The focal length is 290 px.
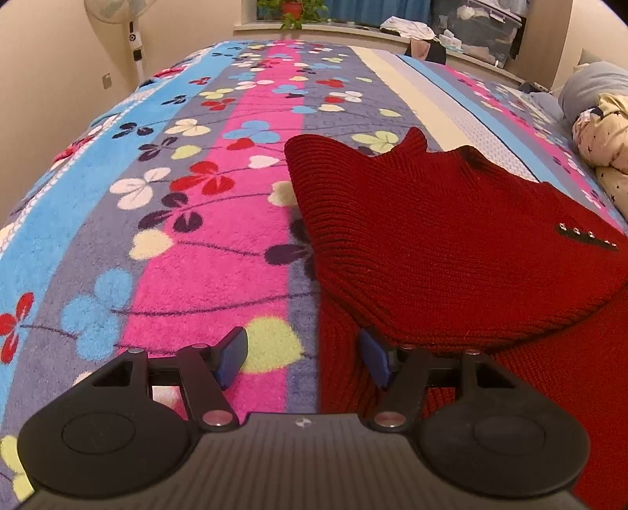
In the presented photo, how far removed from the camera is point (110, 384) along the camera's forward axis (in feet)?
0.231

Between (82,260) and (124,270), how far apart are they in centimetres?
5.2

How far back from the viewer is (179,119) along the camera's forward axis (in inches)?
15.12

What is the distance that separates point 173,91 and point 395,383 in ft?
2.080

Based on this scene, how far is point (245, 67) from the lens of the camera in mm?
615

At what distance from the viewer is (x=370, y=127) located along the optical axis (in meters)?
0.391

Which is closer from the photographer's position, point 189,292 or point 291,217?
point 189,292

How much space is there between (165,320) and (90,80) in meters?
1.753

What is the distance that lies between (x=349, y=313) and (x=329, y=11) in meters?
2.439

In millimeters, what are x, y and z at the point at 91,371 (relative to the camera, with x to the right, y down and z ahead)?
(-138, 71, 141)

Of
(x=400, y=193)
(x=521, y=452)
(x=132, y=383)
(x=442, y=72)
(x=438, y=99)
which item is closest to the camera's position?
(x=521, y=452)

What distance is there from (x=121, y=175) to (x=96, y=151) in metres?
0.110

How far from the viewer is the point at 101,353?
151 mm

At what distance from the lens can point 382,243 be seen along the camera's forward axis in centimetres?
19.5

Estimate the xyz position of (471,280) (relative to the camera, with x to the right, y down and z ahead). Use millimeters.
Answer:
(125, 14, 193)

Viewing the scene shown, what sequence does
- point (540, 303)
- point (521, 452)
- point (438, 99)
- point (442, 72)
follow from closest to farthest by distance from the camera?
point (521, 452) < point (540, 303) < point (438, 99) < point (442, 72)

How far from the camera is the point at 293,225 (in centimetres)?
24.2

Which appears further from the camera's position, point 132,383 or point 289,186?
point 289,186

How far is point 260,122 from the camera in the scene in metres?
0.376

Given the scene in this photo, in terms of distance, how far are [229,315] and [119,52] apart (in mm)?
1908

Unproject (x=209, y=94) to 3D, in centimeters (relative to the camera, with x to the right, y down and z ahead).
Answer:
(-17.9, -31.5, 46.4)

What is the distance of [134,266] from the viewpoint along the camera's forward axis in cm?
20.1

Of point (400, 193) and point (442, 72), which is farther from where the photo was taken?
point (442, 72)
